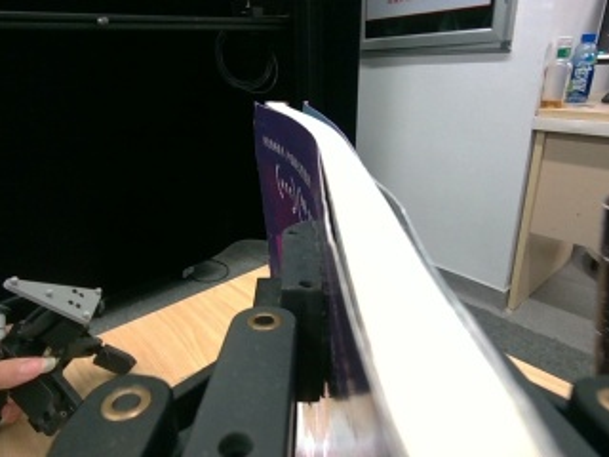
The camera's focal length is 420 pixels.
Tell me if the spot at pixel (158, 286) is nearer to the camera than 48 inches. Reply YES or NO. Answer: NO
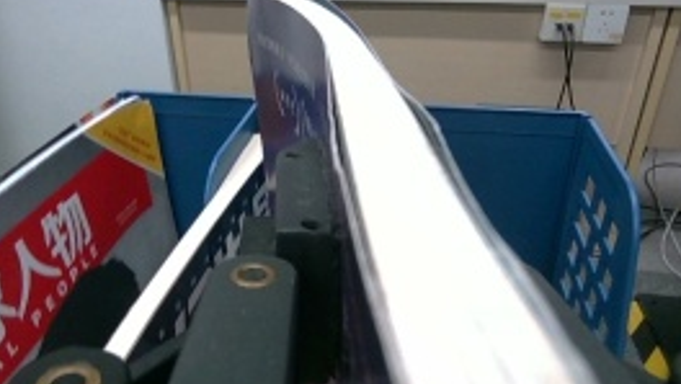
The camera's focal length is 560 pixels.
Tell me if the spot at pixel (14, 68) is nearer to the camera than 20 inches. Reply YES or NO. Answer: NO
